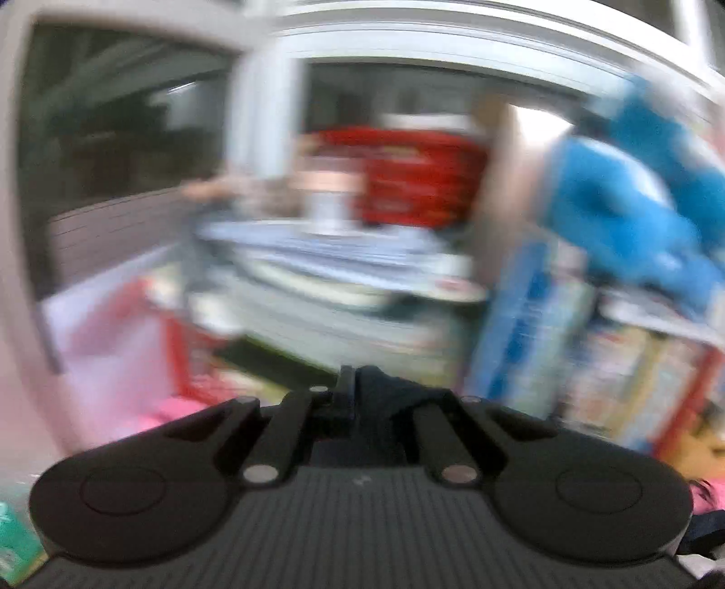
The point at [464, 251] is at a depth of 268 mm.
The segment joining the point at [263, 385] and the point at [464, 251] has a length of 198 mm.
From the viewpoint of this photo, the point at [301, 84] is 433 mm away.
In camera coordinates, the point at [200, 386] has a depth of 400 mm.
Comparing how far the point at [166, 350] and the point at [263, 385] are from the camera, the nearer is the point at [263, 385].
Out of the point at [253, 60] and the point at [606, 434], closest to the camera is the point at [606, 434].
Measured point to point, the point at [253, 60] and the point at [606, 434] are 737 mm apart.
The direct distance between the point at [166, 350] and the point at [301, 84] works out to 423 mm.
